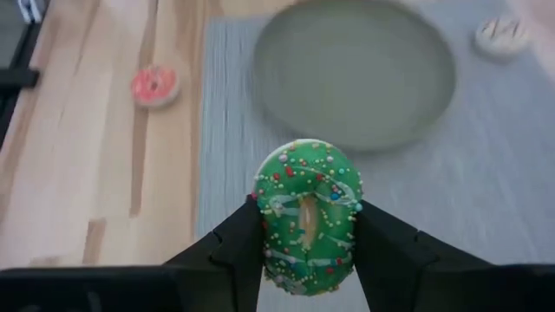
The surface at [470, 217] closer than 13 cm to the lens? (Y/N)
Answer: N
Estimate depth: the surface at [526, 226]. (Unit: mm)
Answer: 227 mm
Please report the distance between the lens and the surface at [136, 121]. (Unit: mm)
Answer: 280 mm
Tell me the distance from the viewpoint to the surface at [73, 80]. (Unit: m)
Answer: 0.305 m
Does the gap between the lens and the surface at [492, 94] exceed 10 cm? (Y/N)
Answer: Y
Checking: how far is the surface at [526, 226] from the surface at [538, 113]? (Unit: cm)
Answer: 12.1 cm
